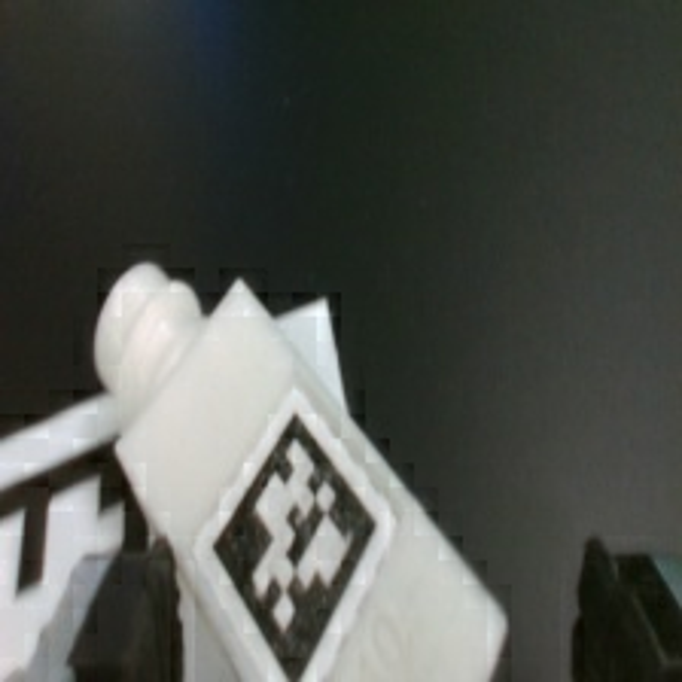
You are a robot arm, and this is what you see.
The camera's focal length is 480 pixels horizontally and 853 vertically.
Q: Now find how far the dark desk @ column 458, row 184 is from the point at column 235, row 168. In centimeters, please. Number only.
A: 7.3
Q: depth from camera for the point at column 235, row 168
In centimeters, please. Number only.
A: 16.0
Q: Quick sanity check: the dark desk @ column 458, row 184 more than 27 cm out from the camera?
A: No
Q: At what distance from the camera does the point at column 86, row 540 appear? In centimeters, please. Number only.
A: 11.3
